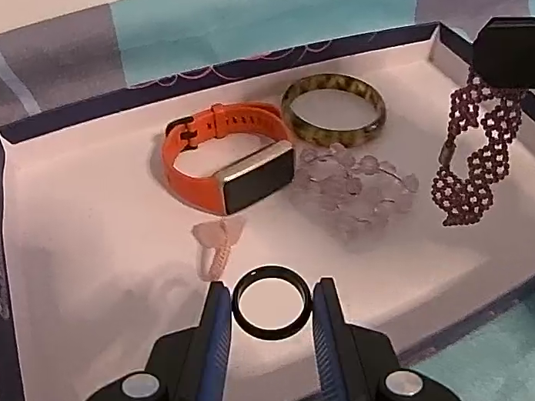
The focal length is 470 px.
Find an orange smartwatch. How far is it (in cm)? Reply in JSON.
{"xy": [265, 169], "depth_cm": 21.8}
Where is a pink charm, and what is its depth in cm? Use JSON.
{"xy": [219, 235], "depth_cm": 21.3}
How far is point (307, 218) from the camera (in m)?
0.223
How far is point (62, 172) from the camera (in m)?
0.242
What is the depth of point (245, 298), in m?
0.138
